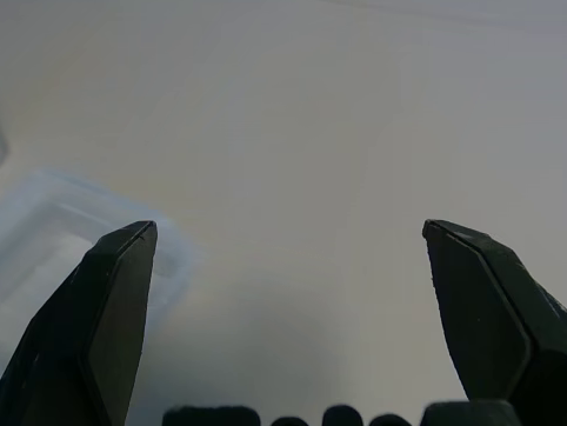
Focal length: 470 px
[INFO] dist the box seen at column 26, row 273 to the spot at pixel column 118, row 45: 11 in
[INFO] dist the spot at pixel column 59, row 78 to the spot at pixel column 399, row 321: 15 in
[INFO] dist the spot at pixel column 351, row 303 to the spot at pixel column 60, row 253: 7 in
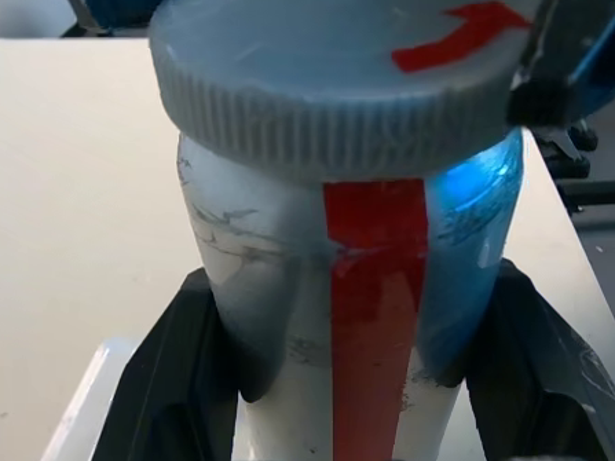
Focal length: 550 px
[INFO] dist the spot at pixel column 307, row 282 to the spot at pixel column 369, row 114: 1 in
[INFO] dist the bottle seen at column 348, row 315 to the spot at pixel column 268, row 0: 2 in
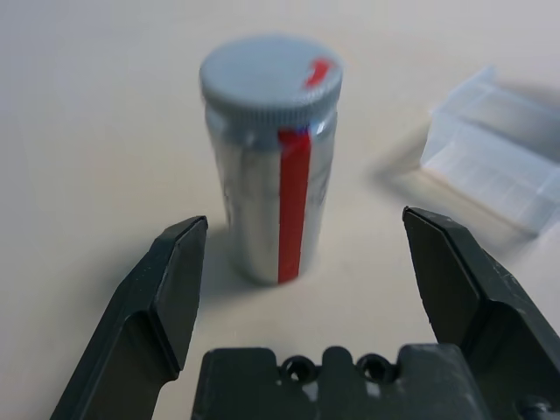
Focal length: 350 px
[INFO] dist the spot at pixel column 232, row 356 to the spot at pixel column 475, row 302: 2 in
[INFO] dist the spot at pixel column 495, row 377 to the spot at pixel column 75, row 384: 3 in
